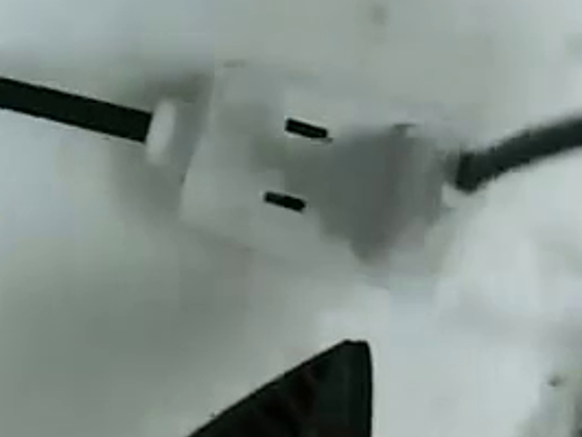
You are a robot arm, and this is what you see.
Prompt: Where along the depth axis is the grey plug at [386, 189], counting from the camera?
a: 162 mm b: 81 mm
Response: a: 162 mm

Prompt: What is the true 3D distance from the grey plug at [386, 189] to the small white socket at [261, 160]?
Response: 21 mm

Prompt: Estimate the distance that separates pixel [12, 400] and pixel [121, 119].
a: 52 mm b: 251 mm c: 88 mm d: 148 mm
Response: a: 52 mm

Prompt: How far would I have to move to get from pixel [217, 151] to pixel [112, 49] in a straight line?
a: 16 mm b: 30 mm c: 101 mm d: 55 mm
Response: b: 30 mm

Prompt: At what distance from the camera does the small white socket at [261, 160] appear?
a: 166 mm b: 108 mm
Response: a: 166 mm

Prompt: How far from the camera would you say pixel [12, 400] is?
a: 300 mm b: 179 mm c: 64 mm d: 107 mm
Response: b: 179 mm

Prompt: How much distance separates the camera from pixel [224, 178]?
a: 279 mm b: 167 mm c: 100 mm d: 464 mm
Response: b: 167 mm

